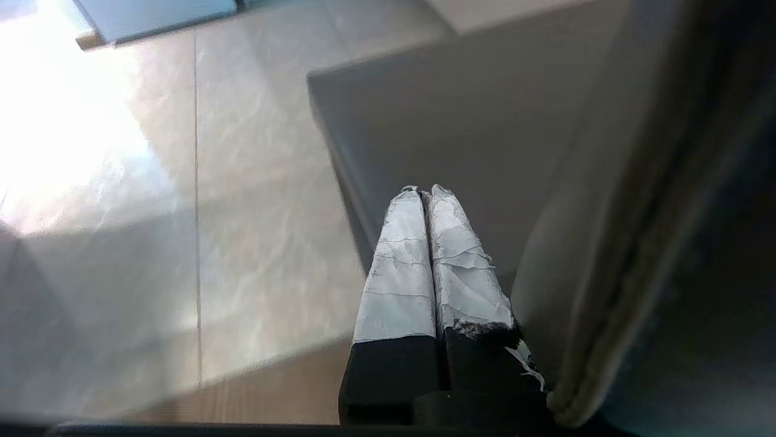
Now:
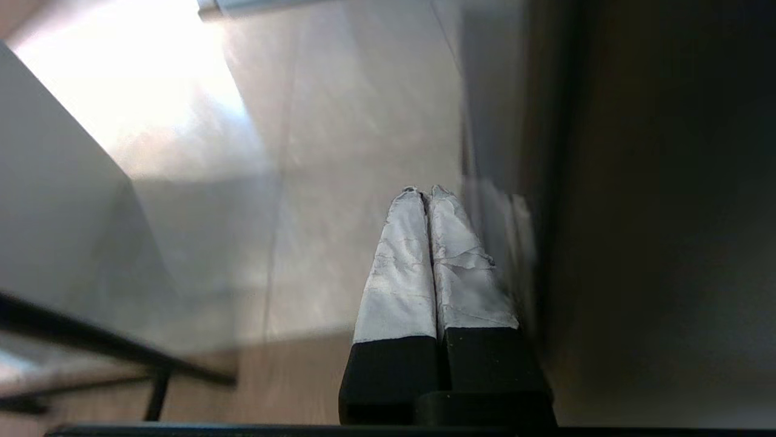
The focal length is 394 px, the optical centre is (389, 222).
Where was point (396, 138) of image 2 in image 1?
[311, 160]
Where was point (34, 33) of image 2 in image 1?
out of view
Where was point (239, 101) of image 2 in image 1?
[140, 137]
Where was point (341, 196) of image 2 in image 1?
[263, 225]
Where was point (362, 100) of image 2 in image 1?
[271, 124]
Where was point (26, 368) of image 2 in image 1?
out of view
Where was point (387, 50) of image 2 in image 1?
[291, 71]
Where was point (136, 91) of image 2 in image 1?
[12, 135]
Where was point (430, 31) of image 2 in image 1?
[331, 48]
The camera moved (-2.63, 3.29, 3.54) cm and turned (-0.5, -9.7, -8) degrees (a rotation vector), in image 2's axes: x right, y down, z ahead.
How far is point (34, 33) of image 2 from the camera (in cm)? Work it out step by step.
In image 1: out of view, so can't triangulate
Depth ≈ 217.0 cm
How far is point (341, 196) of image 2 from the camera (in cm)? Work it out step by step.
In image 1: (263, 225)
Lens distortion: small
With the camera's turn undone = (263, 225) rotated by (0.5, 9.7, 8) degrees = (334, 209)
Disparity in y = 209 - 196 = 13 px
Pixels from centre = 209 - 222 = -13 px
Depth = (focal length * move down - pixels from centre * move ahead) / disparity = (394 * 3.29 - (-13) * 3.54) / 13 = (1296.26 - (-46.02)) / 13 = 1342.28 / 13 = 103.3 cm
